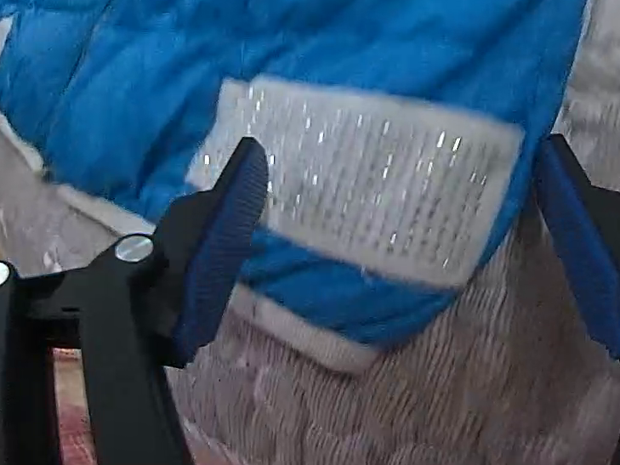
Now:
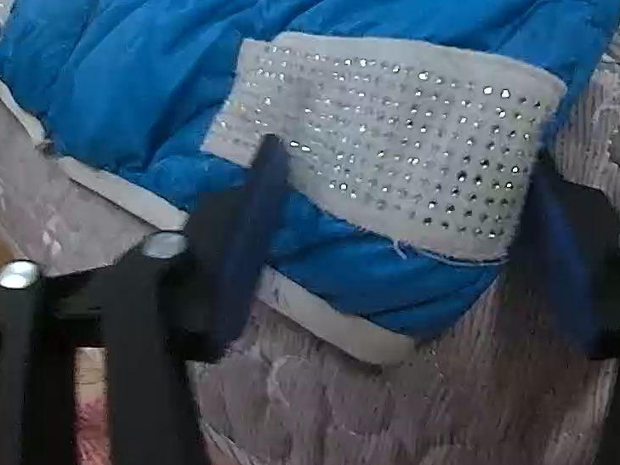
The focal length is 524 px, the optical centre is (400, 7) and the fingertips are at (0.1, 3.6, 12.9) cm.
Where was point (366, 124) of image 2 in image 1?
[333, 165]
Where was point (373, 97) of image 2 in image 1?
[339, 141]
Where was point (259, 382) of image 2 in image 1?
[246, 389]
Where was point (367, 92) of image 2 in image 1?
[334, 136]
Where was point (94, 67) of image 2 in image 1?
[89, 102]
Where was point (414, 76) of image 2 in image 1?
[377, 124]
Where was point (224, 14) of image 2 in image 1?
[207, 56]
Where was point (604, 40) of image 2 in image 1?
[546, 81]
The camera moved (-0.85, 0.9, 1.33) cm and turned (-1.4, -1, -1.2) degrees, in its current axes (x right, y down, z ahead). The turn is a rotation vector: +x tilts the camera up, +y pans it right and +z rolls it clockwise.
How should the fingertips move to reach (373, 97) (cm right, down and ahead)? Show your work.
Match in image 1: (339, 141)
Lens distortion: small
Corrected for the turn = (339, 141) rotated by (1.4, 1, 1.2) degrees = (346, 126)
Shift in y = 126 - 97 = 29 px
Pixels from centre = 126 - 7 = 119 px
Depth = (focal length * move down - pixels from centre * move ahead) / shift = (524 * 0.9 - 119 * 1.33) / 29 = (471.6 - 158.27) / 29 = 313.33 / 29 = 10.8 cm
Right of the camera = (x - centre x) * depth / focal length = (373 - 400) * 10.8 / 524 = -0.6 cm
Down from the camera = (y - centre y) * depth / focal length = (97 - 7) * 10.8 / 524 = 1.9 cm
From the fingertips = (right, down, depth) - fingertips = (-0.6, 1.9, 10.8) - (0.1, 3.6, 12.9) = (-0.7, -1.7, -2.1) cm
Between the fingers? no
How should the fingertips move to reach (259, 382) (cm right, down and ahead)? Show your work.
Match in image 1: (246, 389)
Lens distortion: too large to triangulate
Depth by eye: about 11.7 cm
Right of the camera: about -4.0 cm
Down from the camera: about 10.7 cm
From the fingertips = (right, down, depth) - fingertips = (-4.0, 10.7, 11.7) - (0.1, 3.6, 12.9) = (-4.1, 7.1, -1.2) cm
Between the fingers? no
